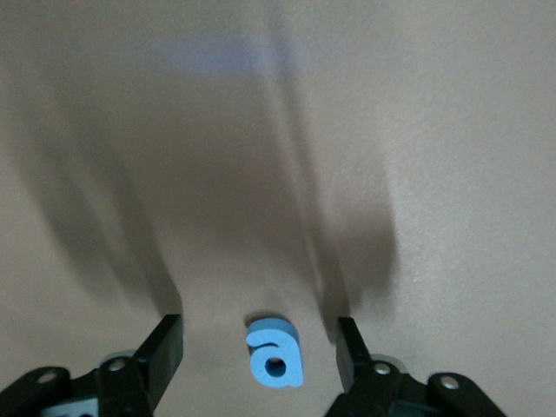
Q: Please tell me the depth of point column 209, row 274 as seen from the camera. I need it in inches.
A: 5.8 inches
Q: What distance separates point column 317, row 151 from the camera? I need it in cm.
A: 12.8 centimetres
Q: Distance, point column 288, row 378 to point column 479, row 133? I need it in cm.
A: 12.9 centimetres
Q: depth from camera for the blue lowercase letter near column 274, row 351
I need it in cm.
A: 14.9 centimetres
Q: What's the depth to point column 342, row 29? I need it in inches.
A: 4.5 inches
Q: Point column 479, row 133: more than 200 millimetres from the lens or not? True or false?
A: False
